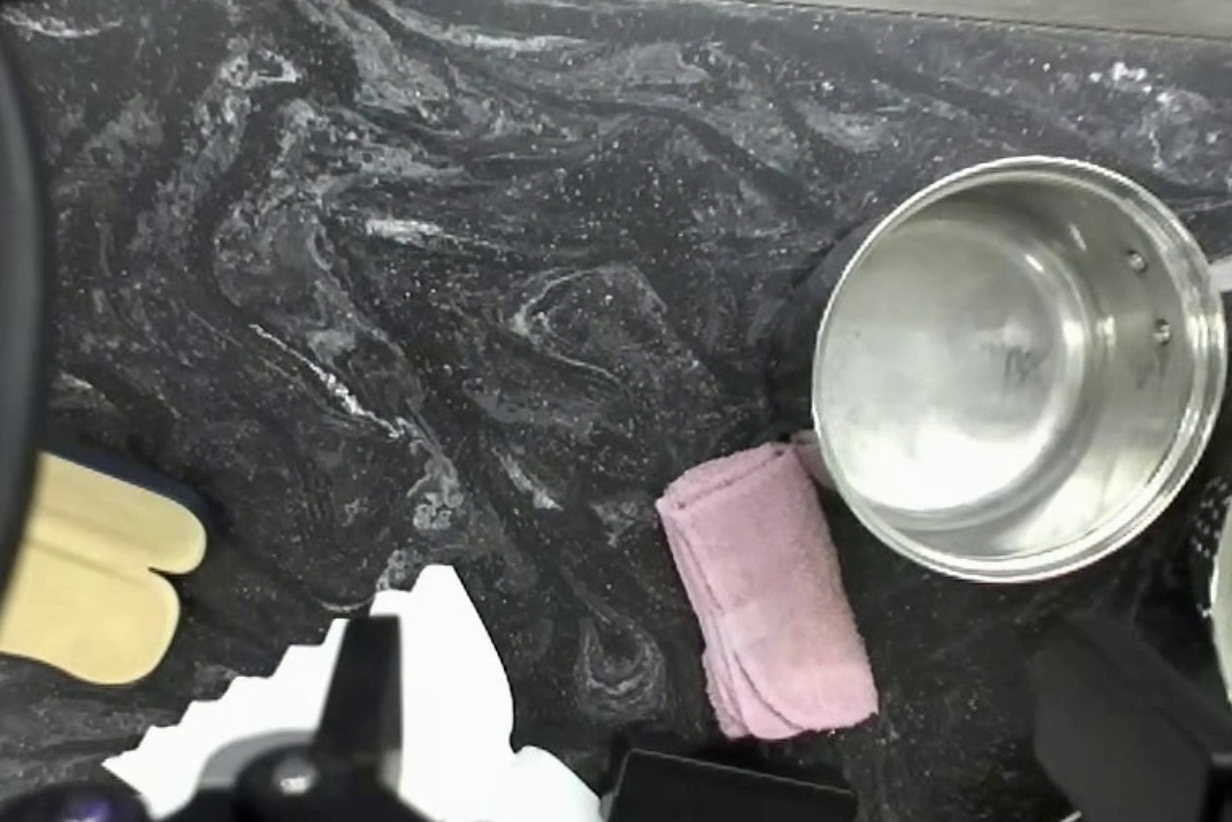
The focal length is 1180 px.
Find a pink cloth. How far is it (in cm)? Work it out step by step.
Position in the image: (741, 519)
Edge pixels: (726, 458), (804, 733)
Apparent span = √((804 - 726)² + (733 - 458)²) = 286 px
Physical span ≈ 14.4 cm
Depth = focal length × physical span / apparent span = 1180 × 14.4 / 286 = 59.4 cm
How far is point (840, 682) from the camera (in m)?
0.597
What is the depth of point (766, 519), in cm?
57.6
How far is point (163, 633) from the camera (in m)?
0.570
